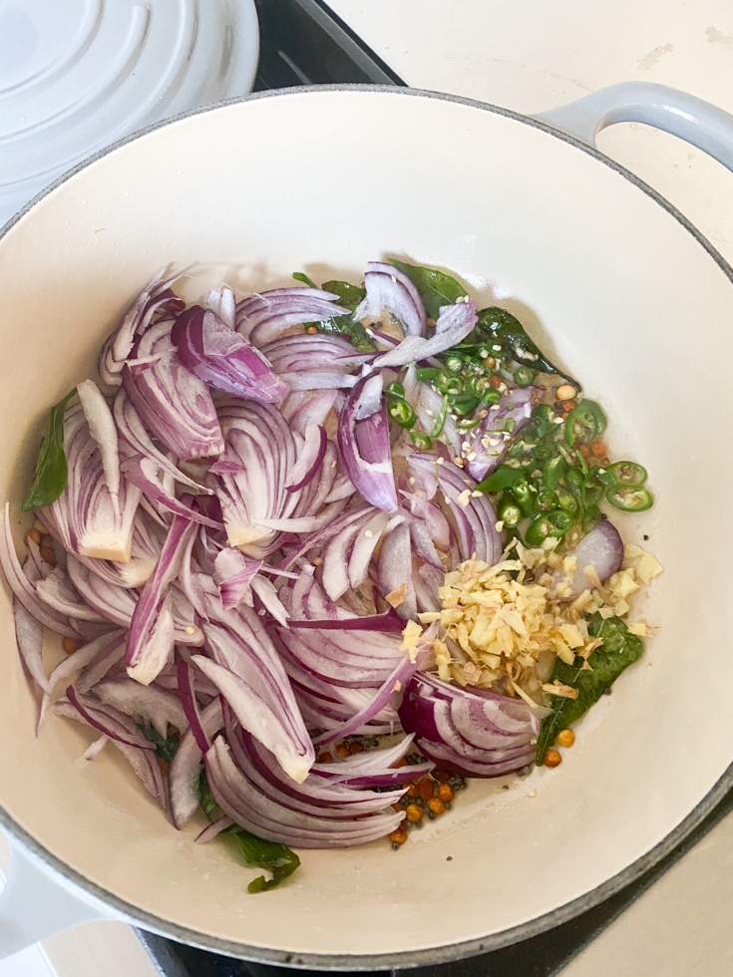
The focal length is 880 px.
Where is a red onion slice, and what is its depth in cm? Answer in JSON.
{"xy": [157, 609], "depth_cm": 27.2}
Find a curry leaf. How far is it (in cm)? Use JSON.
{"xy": [588, 679], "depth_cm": 28.3}
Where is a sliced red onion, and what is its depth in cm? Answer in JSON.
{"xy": [283, 816], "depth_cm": 26.1}
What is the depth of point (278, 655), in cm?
27.6
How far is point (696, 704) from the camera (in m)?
0.26
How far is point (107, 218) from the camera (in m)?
0.28
